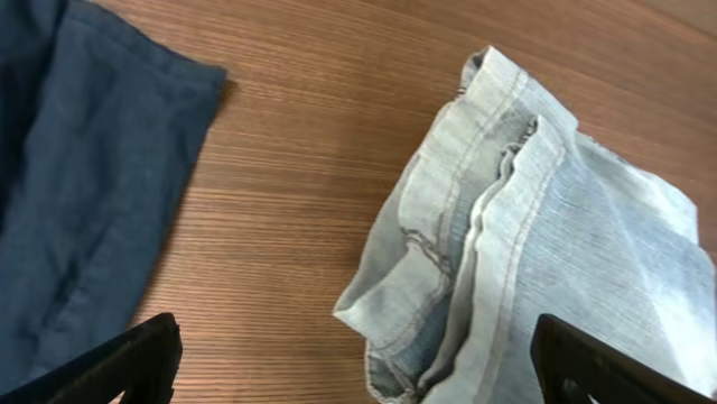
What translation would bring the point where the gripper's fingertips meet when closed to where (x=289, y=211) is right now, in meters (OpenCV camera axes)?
(-0.041, -0.029, 0.121)

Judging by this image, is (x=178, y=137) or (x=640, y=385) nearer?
(x=640, y=385)

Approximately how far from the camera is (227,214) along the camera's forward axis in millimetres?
205

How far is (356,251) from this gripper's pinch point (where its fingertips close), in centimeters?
13.2

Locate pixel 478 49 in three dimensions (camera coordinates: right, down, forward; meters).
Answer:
(0.092, -0.118, 0.280)

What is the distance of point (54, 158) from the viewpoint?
0.174 m

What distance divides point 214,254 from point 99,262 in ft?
0.174

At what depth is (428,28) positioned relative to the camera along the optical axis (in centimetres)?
26.6

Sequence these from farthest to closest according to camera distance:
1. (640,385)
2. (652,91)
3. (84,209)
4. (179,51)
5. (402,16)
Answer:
(652,91) > (402,16) > (179,51) > (84,209) > (640,385)

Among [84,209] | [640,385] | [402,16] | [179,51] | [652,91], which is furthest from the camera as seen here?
[652,91]

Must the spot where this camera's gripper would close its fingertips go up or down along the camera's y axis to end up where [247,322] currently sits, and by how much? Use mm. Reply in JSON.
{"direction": "down", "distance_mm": 33}

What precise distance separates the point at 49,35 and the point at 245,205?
12.7 cm

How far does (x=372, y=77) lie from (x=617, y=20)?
0.266 metres

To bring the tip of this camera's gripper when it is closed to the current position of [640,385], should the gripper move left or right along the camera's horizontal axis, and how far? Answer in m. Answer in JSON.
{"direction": "right", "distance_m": 0.048}

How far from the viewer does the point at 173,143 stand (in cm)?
19.3

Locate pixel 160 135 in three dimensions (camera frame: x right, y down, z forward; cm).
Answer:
(-10.5, -3.6, 19.1)

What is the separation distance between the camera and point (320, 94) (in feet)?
0.762

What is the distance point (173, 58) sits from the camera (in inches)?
7.85

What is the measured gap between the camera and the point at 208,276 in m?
0.198

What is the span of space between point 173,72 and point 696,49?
491 millimetres

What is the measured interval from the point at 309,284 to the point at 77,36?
179mm

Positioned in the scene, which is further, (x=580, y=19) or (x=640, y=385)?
(x=580, y=19)

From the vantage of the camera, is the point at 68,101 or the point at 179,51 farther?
the point at 179,51

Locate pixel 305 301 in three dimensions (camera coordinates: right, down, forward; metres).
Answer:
(-0.032, 0.057, 0.213)

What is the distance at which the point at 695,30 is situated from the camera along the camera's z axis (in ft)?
1.233

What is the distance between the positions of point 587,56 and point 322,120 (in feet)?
0.835

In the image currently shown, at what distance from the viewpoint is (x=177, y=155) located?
19.3 centimetres
